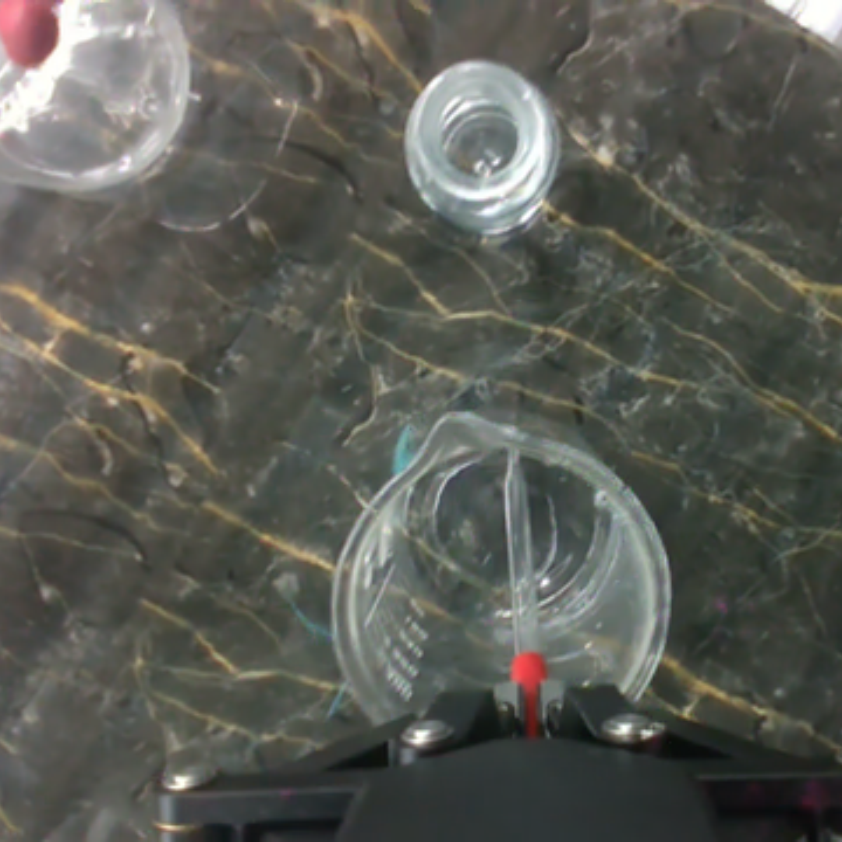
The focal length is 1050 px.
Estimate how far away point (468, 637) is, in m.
0.376
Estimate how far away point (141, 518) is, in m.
0.371
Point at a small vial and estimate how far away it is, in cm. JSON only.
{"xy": [480, 129], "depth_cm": 33.5}
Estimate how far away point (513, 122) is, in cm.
31.9
